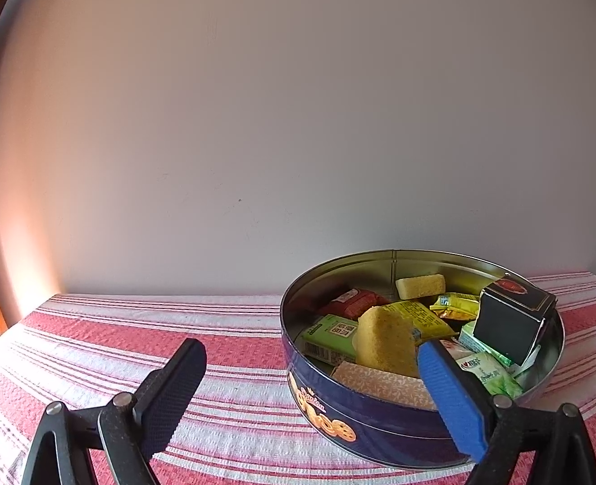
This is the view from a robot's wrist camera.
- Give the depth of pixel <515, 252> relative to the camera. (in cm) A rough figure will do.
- I'd estimate 35 centimetres.
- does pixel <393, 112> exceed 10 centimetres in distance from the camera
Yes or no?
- Yes.
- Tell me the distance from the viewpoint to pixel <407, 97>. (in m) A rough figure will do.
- Its depth is about 0.31 metres.
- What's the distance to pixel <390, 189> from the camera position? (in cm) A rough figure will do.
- It's roughly 35 centimetres from the lens.
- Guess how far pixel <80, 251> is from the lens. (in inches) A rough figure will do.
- About 17 inches.
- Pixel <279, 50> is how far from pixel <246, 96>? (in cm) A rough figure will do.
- Somewhere around 8 centimetres.
